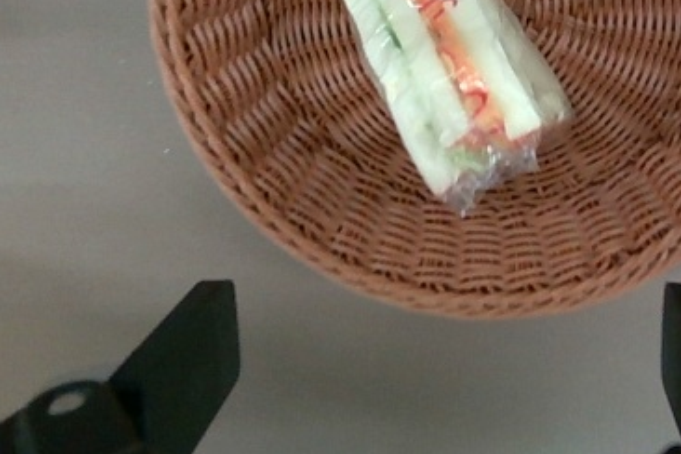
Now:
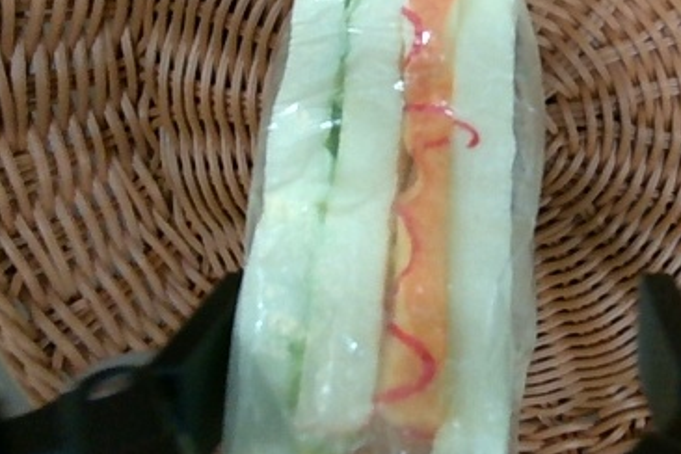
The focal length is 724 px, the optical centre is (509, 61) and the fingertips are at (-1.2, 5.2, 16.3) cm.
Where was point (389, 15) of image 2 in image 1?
out of view
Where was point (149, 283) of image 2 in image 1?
[373, 207]
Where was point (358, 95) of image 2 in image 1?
[395, 16]
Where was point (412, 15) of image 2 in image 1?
out of view
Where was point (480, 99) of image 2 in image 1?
out of view
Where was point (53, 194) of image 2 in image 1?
[297, 184]
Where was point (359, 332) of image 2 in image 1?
[448, 101]
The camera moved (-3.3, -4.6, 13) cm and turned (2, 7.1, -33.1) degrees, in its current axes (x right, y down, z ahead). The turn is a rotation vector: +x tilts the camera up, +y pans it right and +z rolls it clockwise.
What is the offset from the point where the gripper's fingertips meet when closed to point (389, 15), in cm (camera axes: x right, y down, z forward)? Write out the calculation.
In image 1: out of view, so can't triangulate
Estimated depth ≈ 15.4 cm
Right of the camera = (x - centre x) × depth / focal length = (389 - 509) × 15.4 / 724 = -2.6 cm
Down from the camera = (y - centre y) × depth / focal length = (15 - 61) × 15.4 / 724 = -1.0 cm
From the fingertips = (right, down, depth) - fingertips = (-2.6, -1.0, 15.4) - (-1.2, 5.2, 16.3) = (-1.4, -6.2, -0.9) cm
Between the fingers? no
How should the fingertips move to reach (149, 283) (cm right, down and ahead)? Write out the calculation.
In image 1: (373, 207)
Lens distortion: small
Corrected for the turn = (373, 207) rotated by (-2, -7.1, 33.1) degrees = (213, 110)
Shift in y = 110 - 283 = -173 px
Pixels from centre = 110 - 61 = 49 px
Depth = (focal length × move down - pixels from centre × move ahead) / shift = (724 × (-4.6) - 49 × 13) / (-173) = (-3330.4 - 637) / (-173) = -3967.4 / (-173) = 22.9 cm
Right of the camera = (x - centre x) × depth / focal length = (149 - 509) × 22.9 / 724 = -11.4 cm
Down from the camera = (y - centre y) × depth / focal length = (283 - 61) × 22.9 / 724 = 7.0 cm
From the fingertips = (right, down, depth) - fingertips = (-11.4, 7.0, 22.9) - (-1.2, 5.2, 16.3) = (-10.2, 1.8, 6.6) cm
Between the fingers? no
